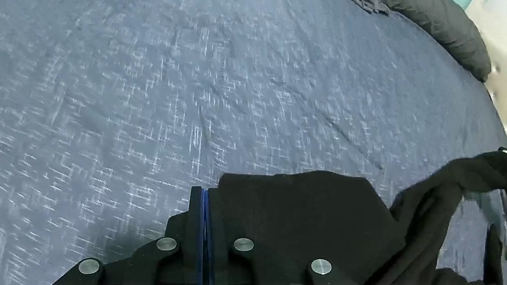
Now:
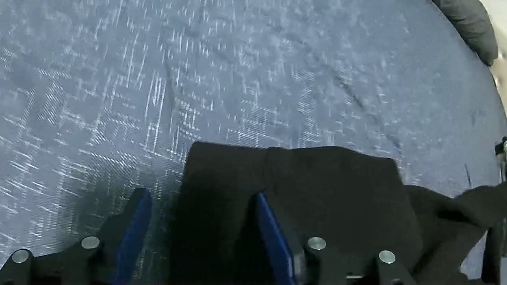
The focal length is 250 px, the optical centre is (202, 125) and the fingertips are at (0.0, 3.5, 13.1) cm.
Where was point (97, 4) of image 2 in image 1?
[142, 66]
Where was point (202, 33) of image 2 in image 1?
[224, 91]
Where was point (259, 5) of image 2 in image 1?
[265, 65]
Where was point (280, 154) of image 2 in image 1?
[283, 178]
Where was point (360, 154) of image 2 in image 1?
[340, 176]
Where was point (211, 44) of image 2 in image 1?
[231, 100]
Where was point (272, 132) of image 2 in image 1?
[277, 163]
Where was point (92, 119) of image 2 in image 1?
[151, 156]
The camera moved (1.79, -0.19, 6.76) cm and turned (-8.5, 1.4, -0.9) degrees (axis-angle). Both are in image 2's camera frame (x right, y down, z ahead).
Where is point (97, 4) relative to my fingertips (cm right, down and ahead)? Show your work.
Same point in image 1: (142, 66)
Lens distortion: too large to triangulate
Depth ≈ 17.1 cm
Right of the camera ≈ -8.5 cm
Down from the camera ≈ -9.8 cm
Offset = (right, down, depth) - fingertips = (-8.5, -9.8, 17.1) - (0.0, 3.5, 13.1) = (-8.5, -13.3, 4.0) cm
Between the fingers? no
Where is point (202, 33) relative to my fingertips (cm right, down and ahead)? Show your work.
Same point in image 1: (224, 91)
Lens distortion: too large to triangulate
Depth ≈ 18.5 cm
Right of the camera ≈ 0.0 cm
Down from the camera ≈ -7.2 cm
Offset = (right, down, depth) - fingertips = (0.0, -7.2, 18.5) - (0.0, 3.5, 13.1) = (0.0, -10.7, 5.4) cm
Between the fingers? no
